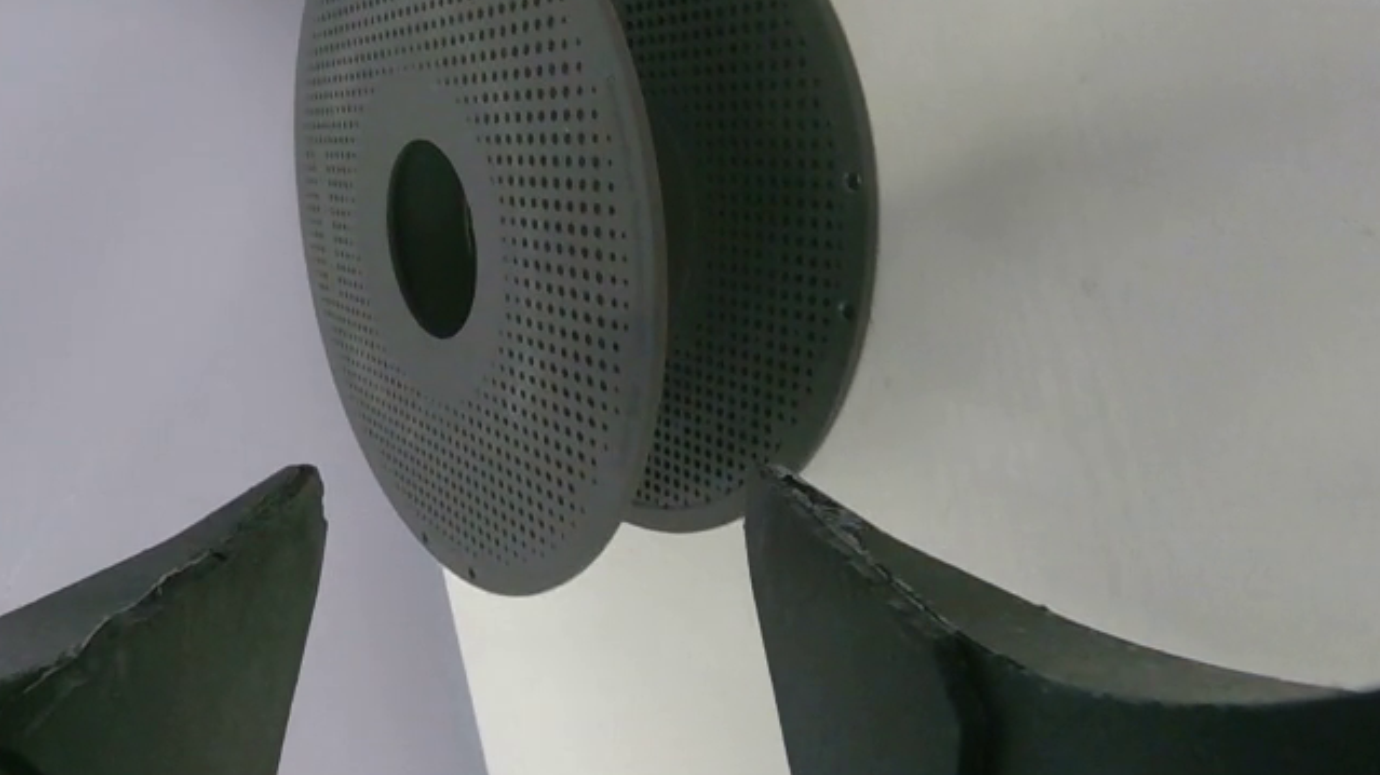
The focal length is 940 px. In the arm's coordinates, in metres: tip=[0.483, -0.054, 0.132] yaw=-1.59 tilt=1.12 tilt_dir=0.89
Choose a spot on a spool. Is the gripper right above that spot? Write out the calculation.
Spool: pixel (586, 154)
Going straight down, the gripper lands at: (962, 380)
Gap right in the image ≈ -0.042 m
Gap up in the image ≈ 0.047 m
Image right, in the arm's axes = (cos(yaw), sin(yaw)) = (cos(-1.59), sin(-1.59)) = (-0.019, -1.000)
Image up, in the arm's axes = (-sin(yaw), cos(yaw)) = (1.000, -0.019)
Move = gap right × image right + gap up × image up = -0.042 × (-0.019, -1.000) + 0.047 × (1.000, -0.019) = (0.048, 0.041) m
New position = tip + move = (0.483, -0.054) + (0.048, 0.041) = (0.531, -0.013) m
Length of the move = √(0.048² + 0.041²) = 0.063 m
Lined up (within 0.02 m)? 0.063 ≥ 0.02, so no
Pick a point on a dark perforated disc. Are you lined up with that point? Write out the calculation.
Dark perforated disc: pixel (478, 173)
Going straight down, the gripper lands at: (962, 380)
Gap right in the image ≈ -0.087 m
Gap up in the image ≈ 0.040 m
Image right, in the arm's axes = (cos(yaw), sin(yaw)) = (cos(-1.59), sin(-1.59)) = (-0.019, -1.000)
Image up, in the arm's axes = (-sin(yaw), cos(yaw)) = (1.000, -0.019)
Move = gap right × image right + gap up × image up = -0.087 × (-0.019, -1.000) + 0.040 × (1.000, -0.019) = (0.042, 0.086) m
New position = tip + move = (0.483, -0.054) + (0.042, 0.086) = (0.525, 0.032) m
Length of the move = √(0.042² + 0.086²) = 0.096 m
Lined up (within 0.02 m)? 0.096 ≥ 0.02, so no
